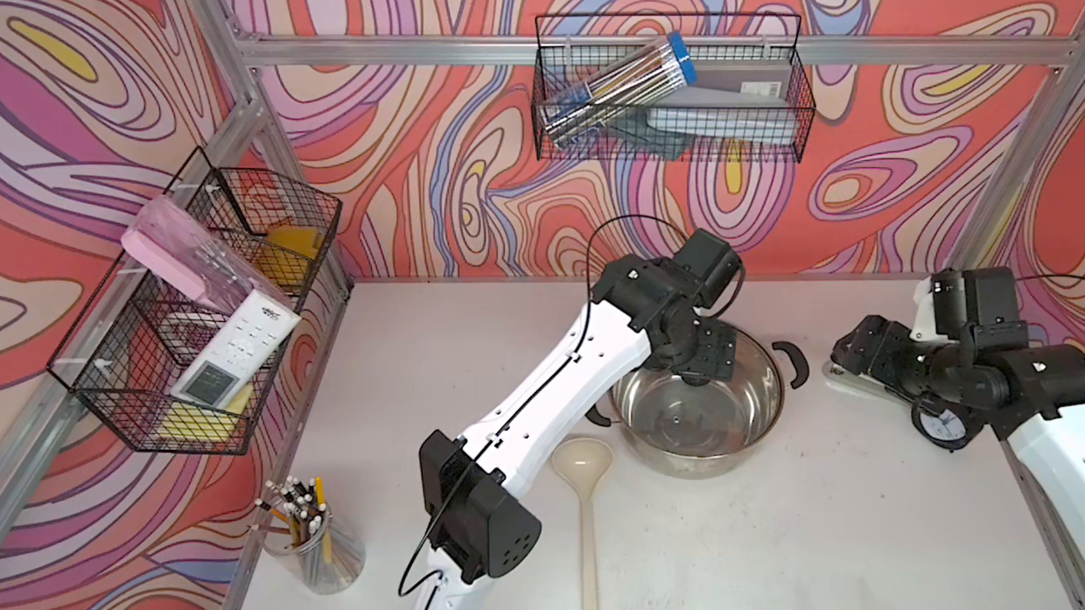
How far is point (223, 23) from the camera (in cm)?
85.9
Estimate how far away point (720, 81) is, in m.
0.90
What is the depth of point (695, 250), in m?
0.64
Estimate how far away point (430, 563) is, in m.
0.59
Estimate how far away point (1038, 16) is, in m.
0.90
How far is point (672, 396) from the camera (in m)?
1.03
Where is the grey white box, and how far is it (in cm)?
(730, 102), 89.6 cm
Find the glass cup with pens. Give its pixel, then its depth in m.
(298, 509), 0.750 m
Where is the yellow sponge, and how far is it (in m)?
(195, 420), 0.652 m
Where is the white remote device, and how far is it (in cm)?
(256, 330), 69.5 cm
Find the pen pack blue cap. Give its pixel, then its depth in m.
(665, 66), 0.790 m
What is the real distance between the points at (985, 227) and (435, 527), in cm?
107.1
